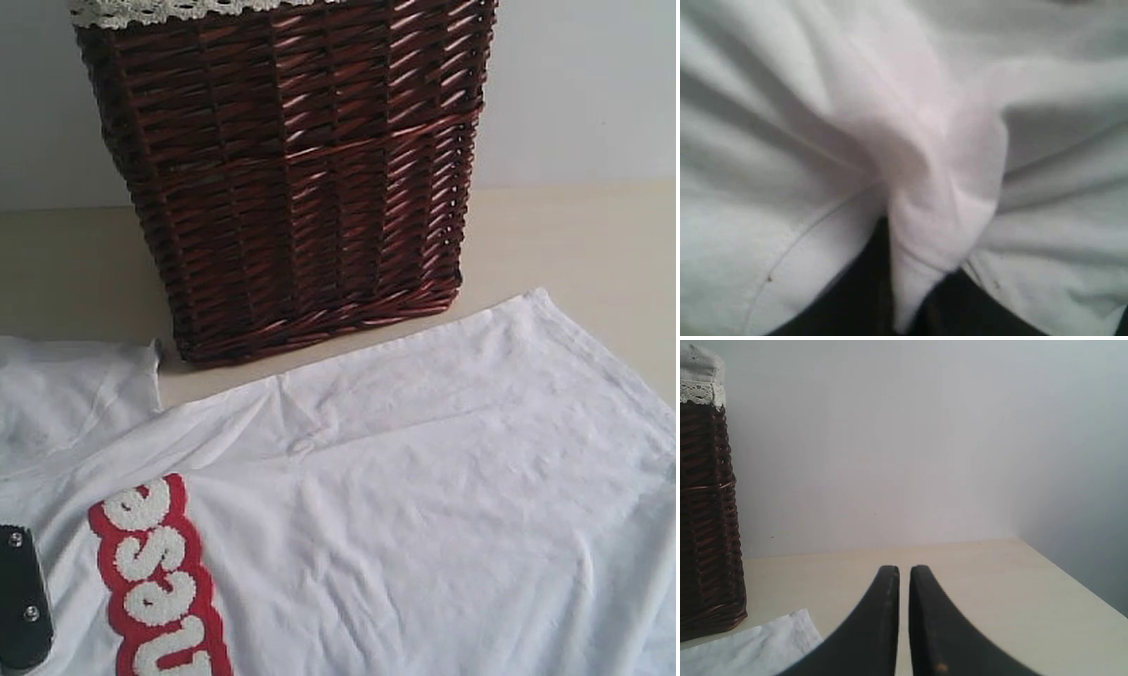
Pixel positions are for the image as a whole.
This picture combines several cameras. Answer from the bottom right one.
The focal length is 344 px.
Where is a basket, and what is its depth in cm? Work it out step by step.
Location: (705, 515)
Edge pixels: (713, 353), (713, 633)
Span in pixels = 633 − 353 = 280 px
Physical span ≈ 37.6 cm
Depth = focal length × physical span ÷ span in pixels = 344 × 37.6 ÷ 280 = 46.2 cm
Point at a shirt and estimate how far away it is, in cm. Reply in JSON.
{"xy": [750, 648], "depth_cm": 46.8}
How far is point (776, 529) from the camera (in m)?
0.73
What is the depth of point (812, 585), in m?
0.63
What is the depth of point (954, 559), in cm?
73.5
